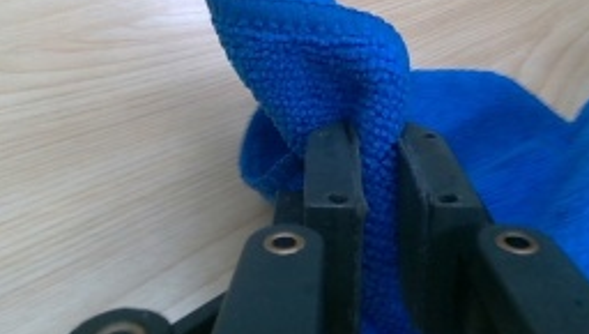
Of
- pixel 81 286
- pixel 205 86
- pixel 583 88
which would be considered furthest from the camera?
pixel 583 88

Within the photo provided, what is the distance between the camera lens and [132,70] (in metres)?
0.20

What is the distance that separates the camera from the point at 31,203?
0.524 feet

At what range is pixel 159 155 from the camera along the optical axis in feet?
0.58

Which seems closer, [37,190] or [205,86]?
[37,190]

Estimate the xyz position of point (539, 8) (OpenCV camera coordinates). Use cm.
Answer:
(14.3, -9.3, 27.8)

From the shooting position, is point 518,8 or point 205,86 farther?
point 518,8

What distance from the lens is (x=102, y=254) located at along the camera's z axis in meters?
0.15

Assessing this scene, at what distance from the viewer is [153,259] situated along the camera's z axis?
0.16 metres

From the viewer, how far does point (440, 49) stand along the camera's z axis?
23.9 cm

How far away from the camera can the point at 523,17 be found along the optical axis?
0.27m

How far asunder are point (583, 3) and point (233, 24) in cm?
27.7

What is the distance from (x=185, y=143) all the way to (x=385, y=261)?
10.4 cm

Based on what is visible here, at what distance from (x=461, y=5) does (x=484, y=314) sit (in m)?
0.23

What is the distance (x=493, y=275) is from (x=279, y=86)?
6.1cm

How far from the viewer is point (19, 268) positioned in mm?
149

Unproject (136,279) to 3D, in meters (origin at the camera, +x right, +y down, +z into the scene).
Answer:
(-0.047, 0.033, 0.153)

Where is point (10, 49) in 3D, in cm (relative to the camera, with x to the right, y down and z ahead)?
(-10.7, -4.5, 19.1)

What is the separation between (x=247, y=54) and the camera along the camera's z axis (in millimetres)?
105

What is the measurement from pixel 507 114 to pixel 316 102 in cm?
12.4

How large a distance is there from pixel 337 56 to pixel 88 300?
4.02 inches

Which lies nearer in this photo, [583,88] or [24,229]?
[24,229]

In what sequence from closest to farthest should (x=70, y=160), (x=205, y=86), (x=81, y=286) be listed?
(x=81, y=286) → (x=70, y=160) → (x=205, y=86)
